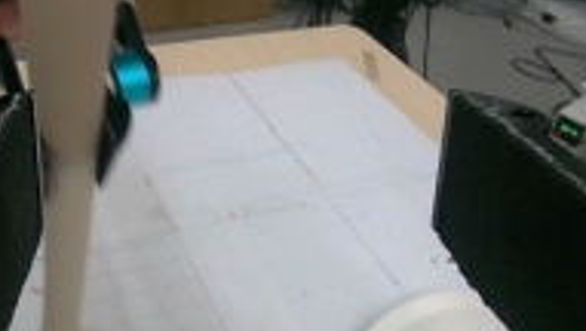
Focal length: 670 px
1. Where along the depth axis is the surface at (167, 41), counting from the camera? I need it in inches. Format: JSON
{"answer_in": 78.3}
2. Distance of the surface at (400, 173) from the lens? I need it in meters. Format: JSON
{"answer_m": 0.570}
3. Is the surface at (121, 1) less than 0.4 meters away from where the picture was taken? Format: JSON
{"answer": true}
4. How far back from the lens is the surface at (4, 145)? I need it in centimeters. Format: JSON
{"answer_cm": 8.3}
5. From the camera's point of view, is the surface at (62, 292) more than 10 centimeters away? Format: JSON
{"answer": true}
